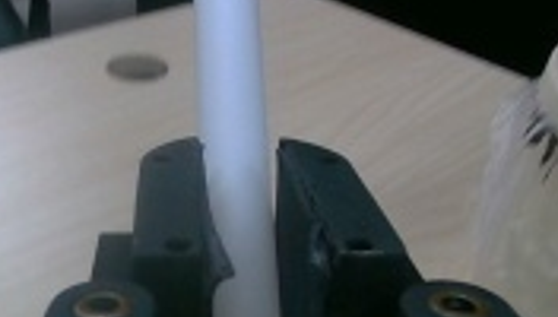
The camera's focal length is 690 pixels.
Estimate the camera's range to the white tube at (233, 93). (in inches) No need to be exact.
~4 in
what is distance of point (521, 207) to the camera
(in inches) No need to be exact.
~11 in
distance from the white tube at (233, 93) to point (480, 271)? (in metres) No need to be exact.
~0.22 m
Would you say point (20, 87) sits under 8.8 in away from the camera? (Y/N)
N
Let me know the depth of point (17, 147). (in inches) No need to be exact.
~17 in
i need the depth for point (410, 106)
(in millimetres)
~532 mm
